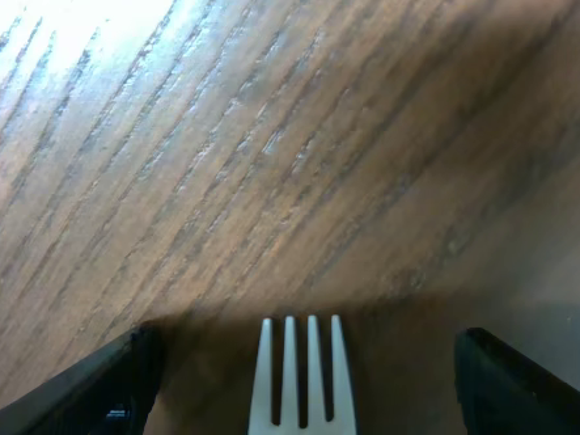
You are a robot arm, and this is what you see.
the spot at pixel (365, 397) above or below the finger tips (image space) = below
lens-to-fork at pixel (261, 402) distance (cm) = 9.4
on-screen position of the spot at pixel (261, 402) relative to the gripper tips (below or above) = below
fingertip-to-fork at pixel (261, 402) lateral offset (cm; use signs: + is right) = -0.8
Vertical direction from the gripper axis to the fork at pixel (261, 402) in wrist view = down
